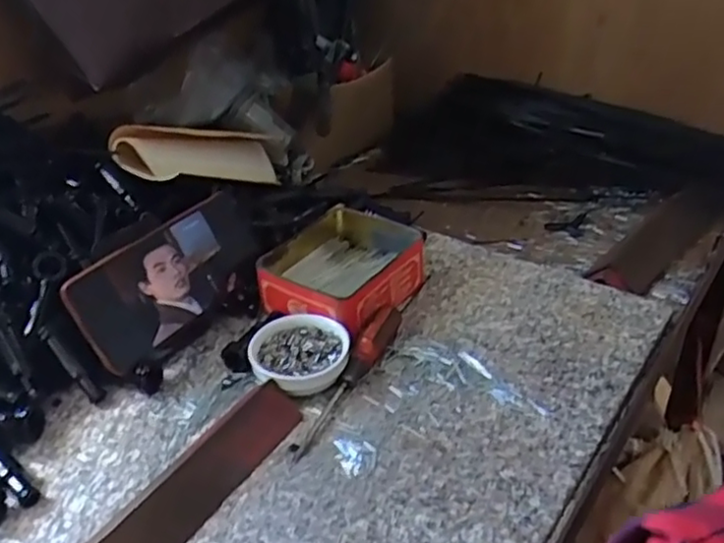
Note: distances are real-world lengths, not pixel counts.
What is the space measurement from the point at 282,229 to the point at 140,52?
0.23 metres

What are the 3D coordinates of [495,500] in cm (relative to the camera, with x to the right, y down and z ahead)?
(8.1, 13.9, 40.5)

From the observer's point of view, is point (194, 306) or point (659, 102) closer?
point (194, 306)

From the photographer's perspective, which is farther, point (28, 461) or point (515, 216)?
point (515, 216)

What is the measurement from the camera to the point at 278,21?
806 millimetres

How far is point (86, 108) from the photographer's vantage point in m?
0.69

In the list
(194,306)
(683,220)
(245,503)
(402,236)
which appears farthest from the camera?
(683,220)

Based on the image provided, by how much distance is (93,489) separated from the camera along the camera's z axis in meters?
0.42

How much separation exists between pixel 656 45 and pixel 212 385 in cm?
73.4

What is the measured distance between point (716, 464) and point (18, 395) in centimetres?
85.9

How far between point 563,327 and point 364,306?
16.4cm

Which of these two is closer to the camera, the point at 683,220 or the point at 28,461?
the point at 28,461

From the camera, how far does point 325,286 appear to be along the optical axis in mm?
570

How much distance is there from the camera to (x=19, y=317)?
1.612ft

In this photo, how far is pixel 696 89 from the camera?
3.407ft

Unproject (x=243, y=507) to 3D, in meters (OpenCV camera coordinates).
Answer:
(-0.073, 0.145, 0.406)

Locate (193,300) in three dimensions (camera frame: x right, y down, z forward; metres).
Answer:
(-0.136, 0.023, 0.529)

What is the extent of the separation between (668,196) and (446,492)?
49.3cm

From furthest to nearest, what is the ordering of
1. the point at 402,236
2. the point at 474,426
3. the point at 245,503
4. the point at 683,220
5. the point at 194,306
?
the point at 683,220, the point at 402,236, the point at 194,306, the point at 474,426, the point at 245,503

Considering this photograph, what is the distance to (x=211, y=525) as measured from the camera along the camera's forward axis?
394 mm

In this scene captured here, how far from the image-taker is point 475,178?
2.647 feet

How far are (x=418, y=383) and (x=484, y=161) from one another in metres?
0.41

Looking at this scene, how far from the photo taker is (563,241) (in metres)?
0.70
